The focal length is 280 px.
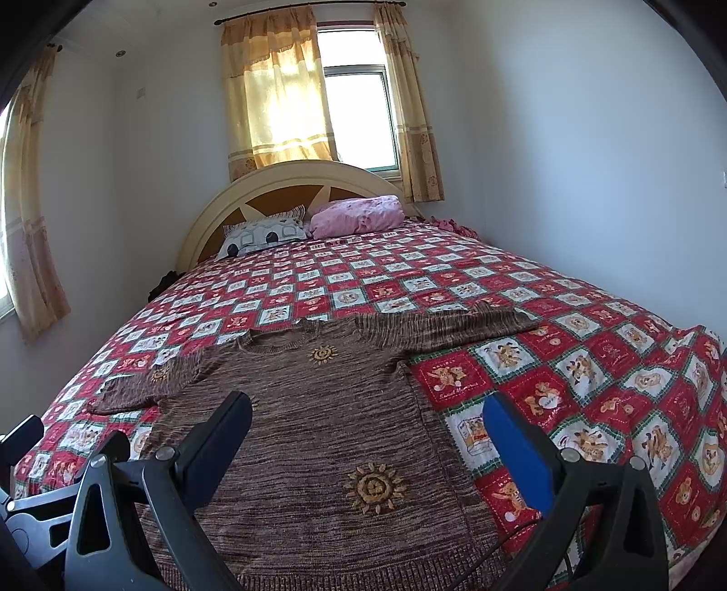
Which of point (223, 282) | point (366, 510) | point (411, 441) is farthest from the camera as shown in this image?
point (223, 282)

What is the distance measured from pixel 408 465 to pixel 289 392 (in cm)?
20.2

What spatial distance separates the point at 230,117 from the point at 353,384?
2039 millimetres

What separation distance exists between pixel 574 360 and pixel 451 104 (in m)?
2.210

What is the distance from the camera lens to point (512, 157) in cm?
148.4

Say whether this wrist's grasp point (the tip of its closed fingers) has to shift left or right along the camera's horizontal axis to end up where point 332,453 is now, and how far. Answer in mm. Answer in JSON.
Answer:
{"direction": "left", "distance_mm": 37}

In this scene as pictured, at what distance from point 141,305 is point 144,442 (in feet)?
6.723

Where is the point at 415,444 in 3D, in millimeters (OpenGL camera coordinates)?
(50, -136, -265)

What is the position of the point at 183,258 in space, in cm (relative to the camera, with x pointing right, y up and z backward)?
(-136.7, 40.6, -173.9)

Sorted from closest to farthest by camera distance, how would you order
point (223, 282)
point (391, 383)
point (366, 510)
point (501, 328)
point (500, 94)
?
point (366, 510) < point (391, 383) < point (501, 328) < point (223, 282) < point (500, 94)

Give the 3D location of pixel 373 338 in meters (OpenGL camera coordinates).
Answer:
(0.011, -0.041, -0.462)

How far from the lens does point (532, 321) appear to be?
42.8cm

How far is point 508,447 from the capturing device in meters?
0.083

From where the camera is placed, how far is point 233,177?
1.628 meters

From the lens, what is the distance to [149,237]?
1.640 meters

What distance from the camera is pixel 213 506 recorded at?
20.6 cm

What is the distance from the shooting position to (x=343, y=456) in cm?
26.4

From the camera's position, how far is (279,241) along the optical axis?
1552 mm

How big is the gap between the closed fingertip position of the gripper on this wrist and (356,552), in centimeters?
16.6

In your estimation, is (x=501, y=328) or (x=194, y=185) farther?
(x=194, y=185)

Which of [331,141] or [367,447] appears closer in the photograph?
[367,447]

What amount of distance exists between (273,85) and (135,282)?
183.3 centimetres

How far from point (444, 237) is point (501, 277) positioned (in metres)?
0.552

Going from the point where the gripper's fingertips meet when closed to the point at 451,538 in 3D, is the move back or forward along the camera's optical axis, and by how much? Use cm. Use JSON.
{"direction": "forward", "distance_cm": 3.7}

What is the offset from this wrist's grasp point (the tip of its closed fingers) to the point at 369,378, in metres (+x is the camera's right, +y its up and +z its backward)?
(0.002, -0.050, -0.235)

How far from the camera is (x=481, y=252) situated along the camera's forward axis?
0.917m

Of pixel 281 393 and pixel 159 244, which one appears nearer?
pixel 281 393
